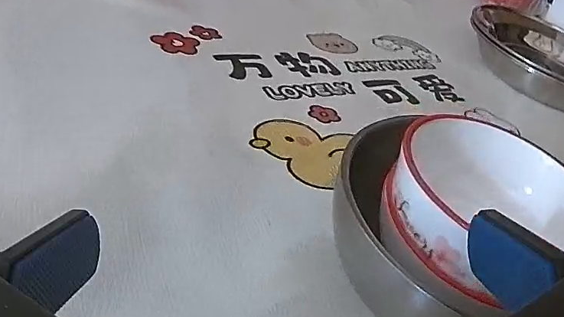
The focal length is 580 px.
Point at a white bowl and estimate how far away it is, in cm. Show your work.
Location: (431, 259)
Edge pixels: (409, 275), (449, 240)
Size in the image = sqrt((449 - 409)**2 + (275 - 240)**2) = 53 px
Actual size ~ 1.6 cm
Distance from the camera = focal length * actual size / size in the image = 580 * 1.6 / 53 = 17.5 cm
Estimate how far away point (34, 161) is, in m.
0.230
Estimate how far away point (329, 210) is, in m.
0.256
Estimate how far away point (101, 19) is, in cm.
36.7
